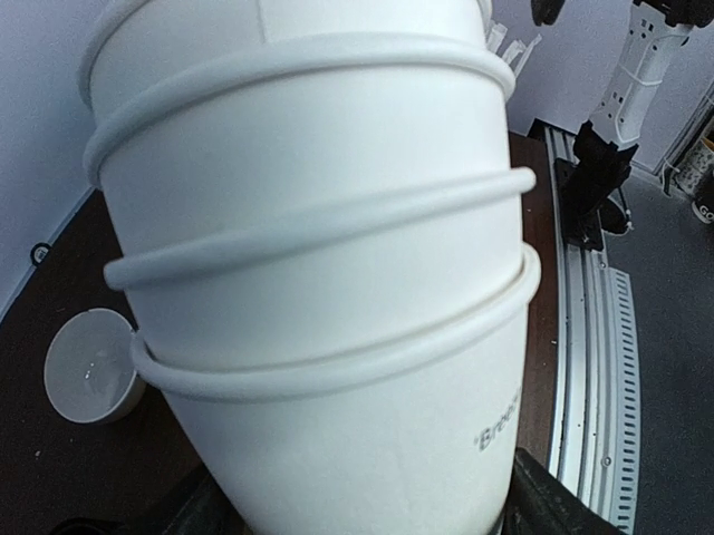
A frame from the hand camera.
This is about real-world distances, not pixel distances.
Between the point at (x=61, y=258) and the point at (x=39, y=320), the distance is 0.099 meters.
In the real scene, the point at (x=406, y=273) and the point at (x=634, y=485) are separated by 0.459 meters, point to point.
The distance separating the point at (x=227, y=343) and the point at (x=193, y=281) is roughly 0.009 meters.
